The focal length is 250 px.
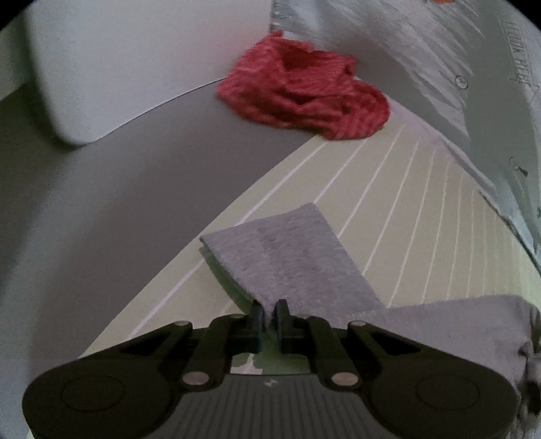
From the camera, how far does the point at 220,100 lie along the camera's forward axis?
0.299 meters

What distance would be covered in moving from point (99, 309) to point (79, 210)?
101mm

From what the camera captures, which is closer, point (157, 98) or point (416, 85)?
point (157, 98)

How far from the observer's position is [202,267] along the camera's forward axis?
192 mm

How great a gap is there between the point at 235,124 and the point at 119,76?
0.525 ft

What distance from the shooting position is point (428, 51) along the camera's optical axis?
0.293 meters

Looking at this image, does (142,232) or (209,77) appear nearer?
(142,232)

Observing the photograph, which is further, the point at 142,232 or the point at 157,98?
the point at 157,98

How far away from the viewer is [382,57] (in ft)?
1.152

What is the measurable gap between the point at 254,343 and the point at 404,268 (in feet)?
0.690

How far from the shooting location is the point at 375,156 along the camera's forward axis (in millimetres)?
323

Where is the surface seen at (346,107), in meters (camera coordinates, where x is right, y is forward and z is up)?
(0.097, 0.314, 0.191)

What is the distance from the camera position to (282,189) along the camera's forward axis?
0.818ft

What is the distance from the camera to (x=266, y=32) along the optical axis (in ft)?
1.095

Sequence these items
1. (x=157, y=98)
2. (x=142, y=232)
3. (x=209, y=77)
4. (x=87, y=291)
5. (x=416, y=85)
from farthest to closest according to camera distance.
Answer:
1. (x=416, y=85)
2. (x=209, y=77)
3. (x=157, y=98)
4. (x=142, y=232)
5. (x=87, y=291)

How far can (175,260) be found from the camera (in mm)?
188

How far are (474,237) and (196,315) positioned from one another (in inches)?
16.04

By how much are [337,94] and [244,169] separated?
0.180 meters

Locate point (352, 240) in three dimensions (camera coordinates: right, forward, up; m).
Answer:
(0.073, 0.241, -0.001)

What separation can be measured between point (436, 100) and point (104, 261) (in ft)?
1.864

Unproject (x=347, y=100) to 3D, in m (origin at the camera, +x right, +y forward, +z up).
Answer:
(0.099, 0.309, 0.201)

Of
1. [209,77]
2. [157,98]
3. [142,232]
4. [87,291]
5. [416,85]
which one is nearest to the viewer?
[87,291]

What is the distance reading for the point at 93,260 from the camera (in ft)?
0.553
